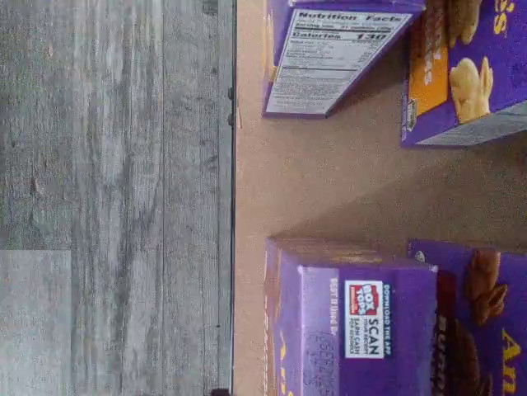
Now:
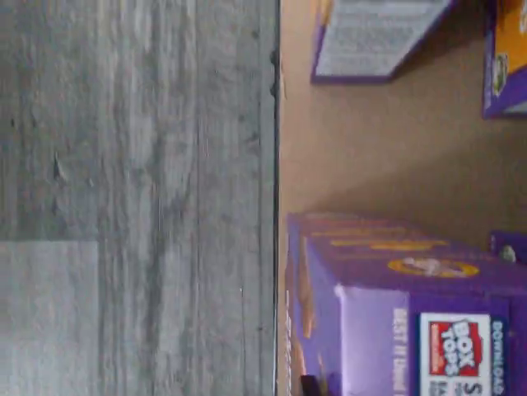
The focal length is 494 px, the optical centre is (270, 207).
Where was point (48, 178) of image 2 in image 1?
[26, 194]
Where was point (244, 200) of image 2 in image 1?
[205, 213]
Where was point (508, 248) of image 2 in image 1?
[419, 252]
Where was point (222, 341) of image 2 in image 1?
[184, 338]
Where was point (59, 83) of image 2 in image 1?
[37, 108]
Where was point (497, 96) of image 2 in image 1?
[410, 131]
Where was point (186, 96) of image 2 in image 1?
[153, 122]
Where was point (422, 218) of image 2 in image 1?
[352, 228]
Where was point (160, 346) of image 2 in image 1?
[127, 343]
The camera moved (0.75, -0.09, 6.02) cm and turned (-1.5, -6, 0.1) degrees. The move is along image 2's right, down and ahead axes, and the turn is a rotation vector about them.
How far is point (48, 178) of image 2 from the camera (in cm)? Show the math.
Same point in image 1: (26, 194)
Lens distortion: small
Corrected for the turn = (26, 194) rotated by (1.5, 6, -0.1) degrees = (87, 182)
Parallax in x = 87 - 48 = 39 px
Pixels from centre = 87 - 270 = -183 px
Depth = (focal length * move right - pixels from centre * move ahead) / parallax = (494 * 0.75 - (-183) * 6.02) / 39 = (370.5 - (-1101.66)) / 39 = 1472.16 / 39 = 37.7 cm
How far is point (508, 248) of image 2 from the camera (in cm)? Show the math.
Same point in image 1: (419, 252)
Lens distortion: small
Corrected for the turn = (419, 252) rotated by (1.5, 6, -0.1) degrees = (477, 240)
Parallax in x = 477 - 508 = -31 px
Pixels from centre = 477 - 270 = 207 px
Depth = (focal length * move right - pixels from centre * move ahead) / parallax = (494 * 0.75 - 207 * 6.02) / (-31) = (370.5 - 1246.14) / (-31) = -875.64 / (-31) = 28.2 cm
